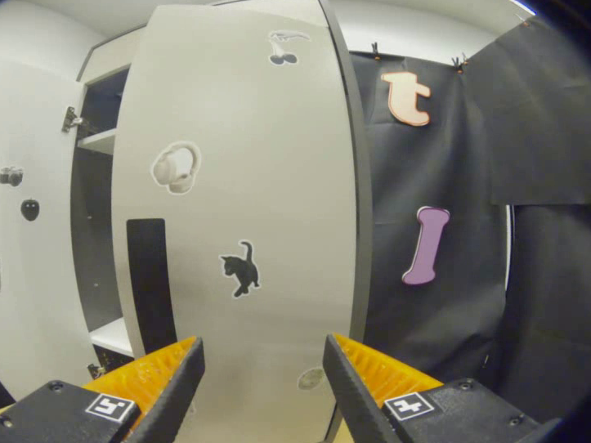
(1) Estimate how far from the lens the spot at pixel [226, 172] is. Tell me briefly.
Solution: From the lens, the spot at pixel [226, 172] is about 27.1 centimeters away.
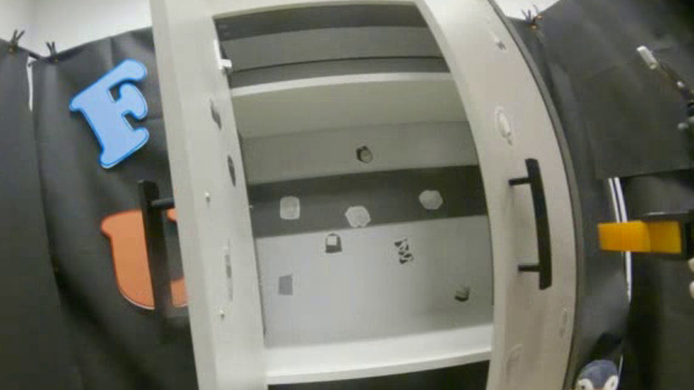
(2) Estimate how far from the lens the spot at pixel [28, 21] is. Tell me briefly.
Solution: From the lens, the spot at pixel [28, 21] is about 121.5 centimeters away.
